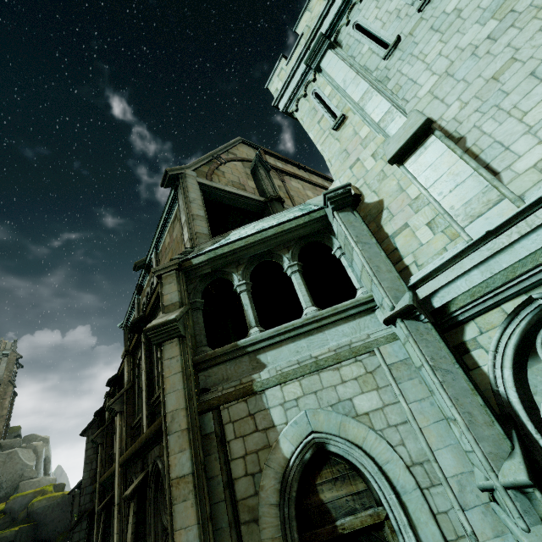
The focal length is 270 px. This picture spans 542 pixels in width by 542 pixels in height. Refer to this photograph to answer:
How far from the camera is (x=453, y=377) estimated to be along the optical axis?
4.29m

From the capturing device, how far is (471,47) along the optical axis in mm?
5242

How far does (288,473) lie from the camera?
14.4ft

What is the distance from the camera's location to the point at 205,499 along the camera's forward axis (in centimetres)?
438

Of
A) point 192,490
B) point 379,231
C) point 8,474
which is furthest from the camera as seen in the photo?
point 8,474

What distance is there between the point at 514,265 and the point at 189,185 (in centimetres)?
1034

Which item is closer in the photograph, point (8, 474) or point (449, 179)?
point (449, 179)

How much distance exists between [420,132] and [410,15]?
152 inches

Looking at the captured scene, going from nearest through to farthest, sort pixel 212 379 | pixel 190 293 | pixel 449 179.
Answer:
pixel 449 179 → pixel 212 379 → pixel 190 293

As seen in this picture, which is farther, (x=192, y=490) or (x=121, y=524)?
(x=121, y=524)

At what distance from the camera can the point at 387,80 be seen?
6875mm

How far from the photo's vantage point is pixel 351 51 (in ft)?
26.3

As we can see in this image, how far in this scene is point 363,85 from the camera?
7.20 metres

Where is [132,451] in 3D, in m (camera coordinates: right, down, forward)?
(-3.55, 4.64, 6.96)

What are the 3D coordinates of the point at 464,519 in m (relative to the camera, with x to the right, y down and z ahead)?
(2.66, 3.42, 3.73)

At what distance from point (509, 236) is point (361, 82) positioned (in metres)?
5.70

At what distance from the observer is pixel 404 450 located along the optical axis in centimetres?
430

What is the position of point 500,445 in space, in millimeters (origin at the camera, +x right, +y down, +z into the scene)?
(3202, 2435, 3773)

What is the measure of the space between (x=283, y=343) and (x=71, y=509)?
39220 millimetres

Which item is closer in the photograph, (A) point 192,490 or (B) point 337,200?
(A) point 192,490

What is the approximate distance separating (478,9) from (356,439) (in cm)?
832

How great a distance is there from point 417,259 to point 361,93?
16.0 ft

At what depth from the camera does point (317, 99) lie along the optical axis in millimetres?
9125
